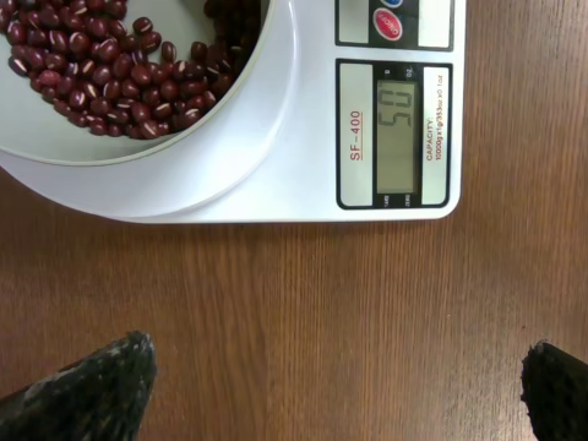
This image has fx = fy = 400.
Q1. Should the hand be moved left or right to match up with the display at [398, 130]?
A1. right

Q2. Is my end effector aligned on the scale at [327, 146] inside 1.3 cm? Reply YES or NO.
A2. NO

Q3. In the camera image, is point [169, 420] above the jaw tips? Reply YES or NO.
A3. NO

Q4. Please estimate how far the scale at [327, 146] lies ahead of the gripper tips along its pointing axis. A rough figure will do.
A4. 4 in

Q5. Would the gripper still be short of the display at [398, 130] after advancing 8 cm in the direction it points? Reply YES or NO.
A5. YES

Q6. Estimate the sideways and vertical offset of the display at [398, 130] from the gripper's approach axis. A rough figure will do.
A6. 1 in to the right; 1 in up

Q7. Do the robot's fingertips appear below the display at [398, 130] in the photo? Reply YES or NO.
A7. YES

